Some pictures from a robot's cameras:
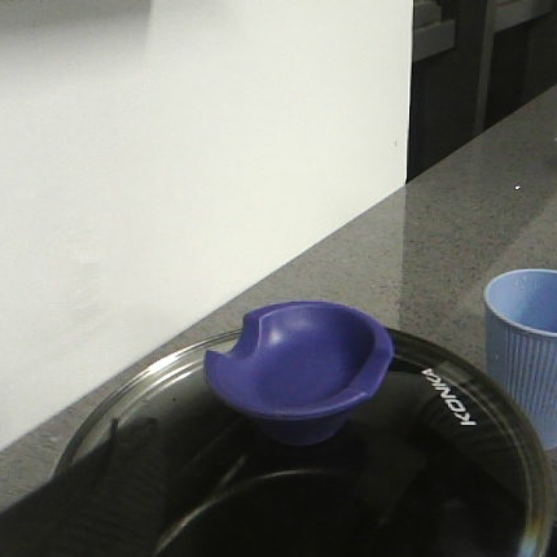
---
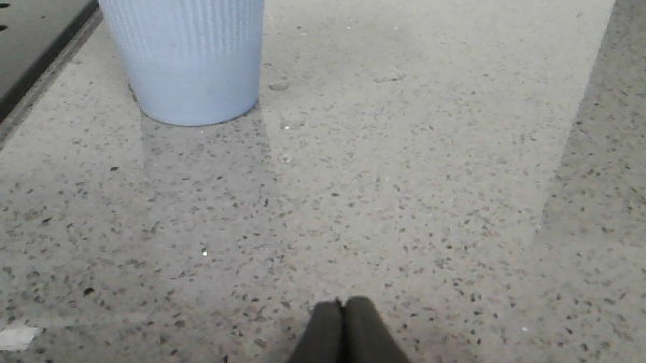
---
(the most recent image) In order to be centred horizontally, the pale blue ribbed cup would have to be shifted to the right.
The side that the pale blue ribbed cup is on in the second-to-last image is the right.
